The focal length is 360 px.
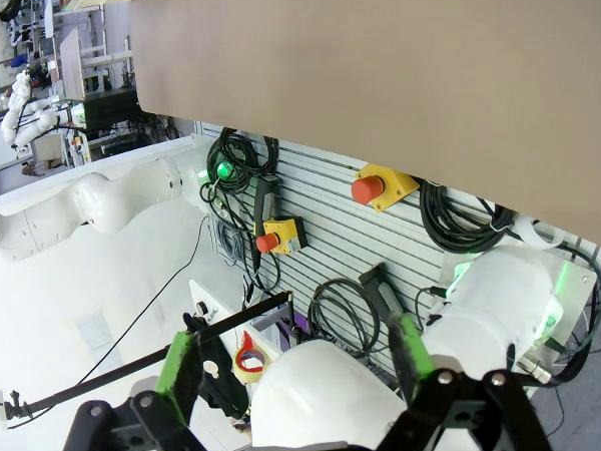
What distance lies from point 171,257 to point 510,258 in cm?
201.3

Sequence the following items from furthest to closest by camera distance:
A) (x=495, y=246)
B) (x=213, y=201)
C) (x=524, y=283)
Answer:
(x=213, y=201) → (x=495, y=246) → (x=524, y=283)

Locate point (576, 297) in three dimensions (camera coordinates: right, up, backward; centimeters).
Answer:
(38.7, -9.8, -39.6)

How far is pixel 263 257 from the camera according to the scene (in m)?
1.00

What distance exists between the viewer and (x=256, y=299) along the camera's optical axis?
1.10m

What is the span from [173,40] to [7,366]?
79.57 inches

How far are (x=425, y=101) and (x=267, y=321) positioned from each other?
2.504 feet

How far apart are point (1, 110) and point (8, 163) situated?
883 millimetres

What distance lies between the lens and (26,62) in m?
5.09

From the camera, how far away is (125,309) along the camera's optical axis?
6.561 ft

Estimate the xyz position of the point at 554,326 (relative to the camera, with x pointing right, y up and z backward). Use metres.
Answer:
(0.365, -0.142, -0.416)

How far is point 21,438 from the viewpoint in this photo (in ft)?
5.05

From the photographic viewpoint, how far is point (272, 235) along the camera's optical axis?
31.25 inches

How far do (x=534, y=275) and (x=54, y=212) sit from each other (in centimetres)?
94.4

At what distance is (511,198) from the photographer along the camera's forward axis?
322 mm

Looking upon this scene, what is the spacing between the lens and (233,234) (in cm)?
104.3

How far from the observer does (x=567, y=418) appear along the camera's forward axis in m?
1.19

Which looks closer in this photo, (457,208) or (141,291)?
(457,208)

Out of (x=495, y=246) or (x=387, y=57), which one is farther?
(x=495, y=246)

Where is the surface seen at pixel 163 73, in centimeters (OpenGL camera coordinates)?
(-32.8, 36.7, -77.9)

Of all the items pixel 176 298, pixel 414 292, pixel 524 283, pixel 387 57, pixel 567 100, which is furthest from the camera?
pixel 176 298

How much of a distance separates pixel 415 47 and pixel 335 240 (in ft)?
1.56

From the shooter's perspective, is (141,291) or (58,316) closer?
(58,316)
